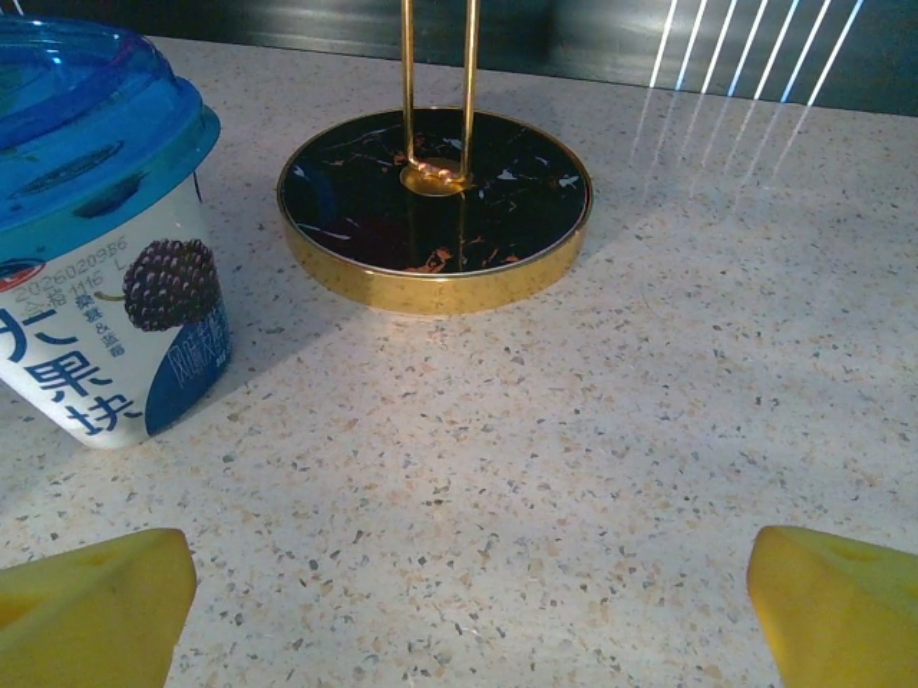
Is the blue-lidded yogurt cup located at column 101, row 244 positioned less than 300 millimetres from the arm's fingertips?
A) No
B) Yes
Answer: B
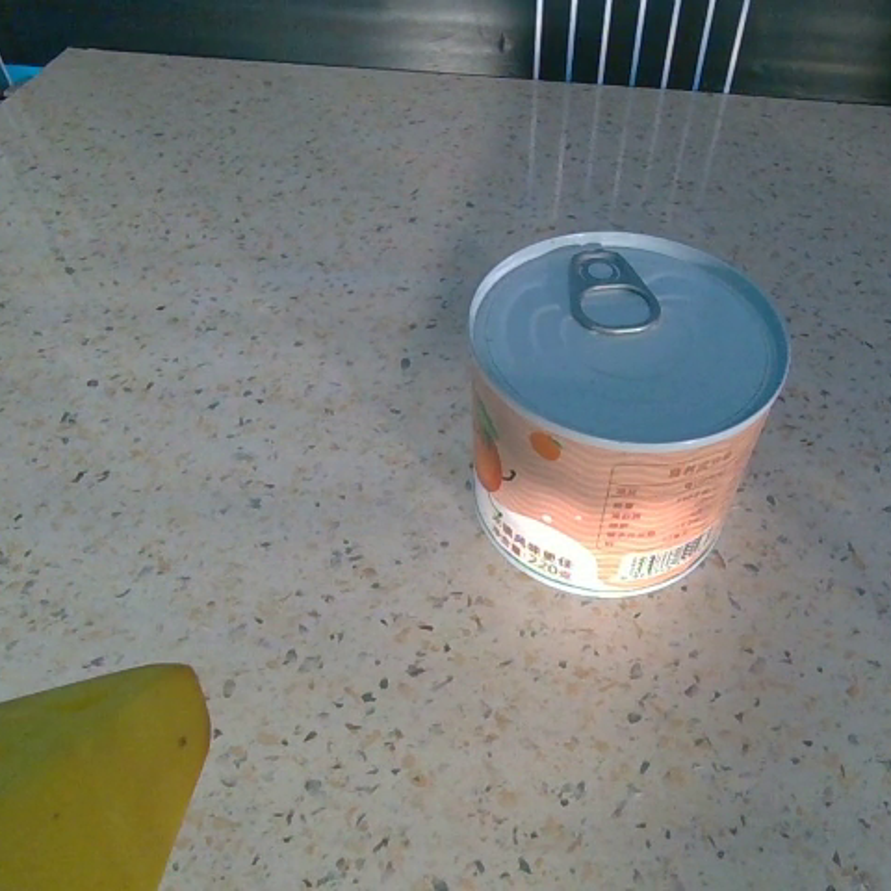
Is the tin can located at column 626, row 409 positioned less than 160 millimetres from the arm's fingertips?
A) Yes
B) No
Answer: A
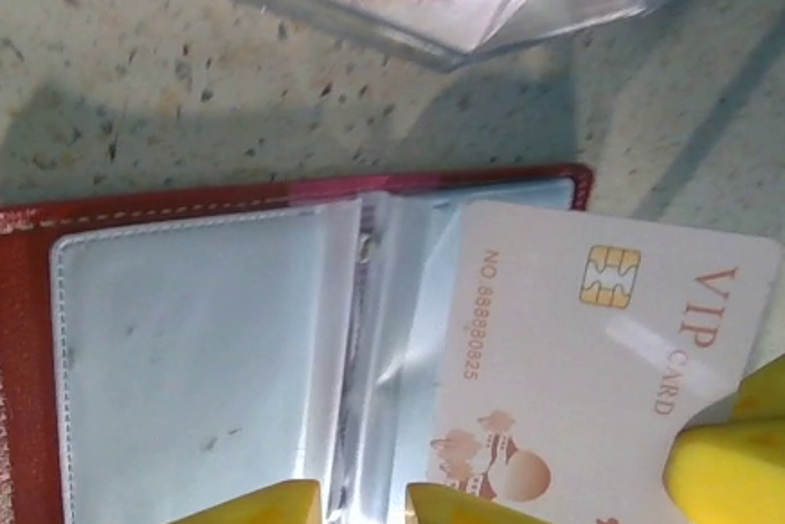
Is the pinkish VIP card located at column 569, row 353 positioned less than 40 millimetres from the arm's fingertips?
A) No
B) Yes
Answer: A
